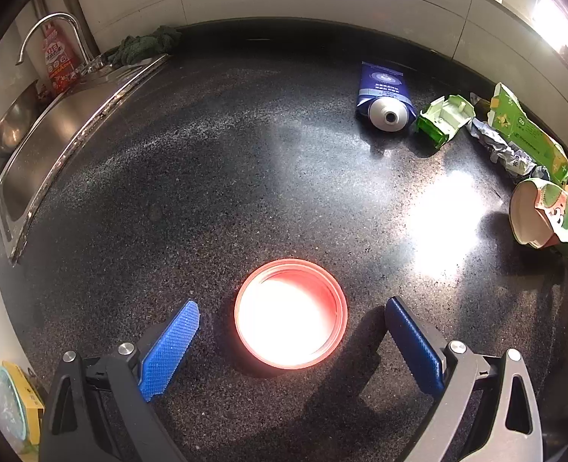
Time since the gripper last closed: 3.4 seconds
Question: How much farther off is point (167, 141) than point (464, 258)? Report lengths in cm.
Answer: about 5.3 centimetres

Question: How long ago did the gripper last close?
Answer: 3.4 seconds ago

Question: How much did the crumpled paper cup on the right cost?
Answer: I can't tell what the cup cost from the photo.

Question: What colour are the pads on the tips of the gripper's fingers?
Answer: The pads on the gripper's fingertips are blue.

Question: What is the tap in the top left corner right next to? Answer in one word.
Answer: Sink

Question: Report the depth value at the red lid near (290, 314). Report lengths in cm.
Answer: about 10.5 centimetres

